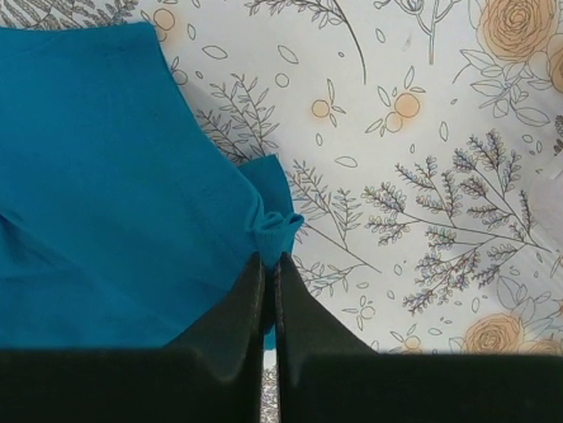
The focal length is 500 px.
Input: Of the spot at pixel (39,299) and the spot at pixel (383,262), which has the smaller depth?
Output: spot at pixel (39,299)
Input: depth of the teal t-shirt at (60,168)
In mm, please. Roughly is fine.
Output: 203
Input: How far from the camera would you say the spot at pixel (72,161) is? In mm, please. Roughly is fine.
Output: 203
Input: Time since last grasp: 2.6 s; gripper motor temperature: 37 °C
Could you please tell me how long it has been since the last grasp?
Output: It has been 2.6 s since the last grasp.
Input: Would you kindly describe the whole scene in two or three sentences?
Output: A dark gripper is pinching a fold of teal fabric that lies across the left side of the view. Beneath it is a pale surface printed with line-drawn leaves, sprigs and peach-toned flowers. Part of a pale, whitish object shows at the right edge.
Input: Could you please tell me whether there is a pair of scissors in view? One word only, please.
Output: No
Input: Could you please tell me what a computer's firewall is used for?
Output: Blocking unwanted network traffic
